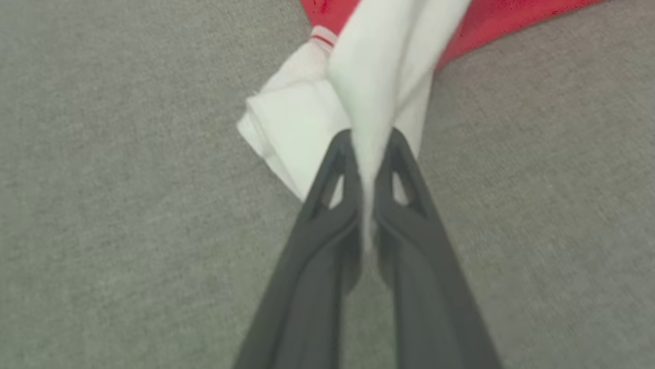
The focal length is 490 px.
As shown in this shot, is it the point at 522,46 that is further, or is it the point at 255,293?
the point at 522,46

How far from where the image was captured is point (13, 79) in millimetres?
238

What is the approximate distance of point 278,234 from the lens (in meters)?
0.18

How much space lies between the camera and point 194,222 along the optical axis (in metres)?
0.19

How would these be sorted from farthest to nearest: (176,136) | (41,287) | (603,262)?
(176,136) > (41,287) > (603,262)

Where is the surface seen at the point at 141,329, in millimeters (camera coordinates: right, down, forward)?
(-60, 47, 175)

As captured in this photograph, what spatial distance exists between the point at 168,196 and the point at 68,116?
0.07 meters

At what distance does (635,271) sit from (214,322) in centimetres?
14.4

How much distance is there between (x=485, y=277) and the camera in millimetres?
167

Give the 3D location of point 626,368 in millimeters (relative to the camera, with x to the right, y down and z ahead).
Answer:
(94, 59, 150)

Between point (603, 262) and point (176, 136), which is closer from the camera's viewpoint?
point (603, 262)

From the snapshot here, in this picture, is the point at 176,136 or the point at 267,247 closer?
the point at 267,247

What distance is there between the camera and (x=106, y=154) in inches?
8.21

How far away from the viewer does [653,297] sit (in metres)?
0.16

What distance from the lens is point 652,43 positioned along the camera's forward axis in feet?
0.65

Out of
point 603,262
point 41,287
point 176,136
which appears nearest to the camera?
point 603,262

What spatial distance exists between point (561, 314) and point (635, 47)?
0.13m

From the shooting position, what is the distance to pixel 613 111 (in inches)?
7.33

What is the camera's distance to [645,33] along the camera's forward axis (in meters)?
0.20

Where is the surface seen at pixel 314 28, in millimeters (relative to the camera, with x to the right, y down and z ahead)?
(-7, -72, 219)

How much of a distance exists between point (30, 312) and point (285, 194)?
9.3 centimetres

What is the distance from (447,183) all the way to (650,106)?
96 mm

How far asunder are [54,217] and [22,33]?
11.8cm
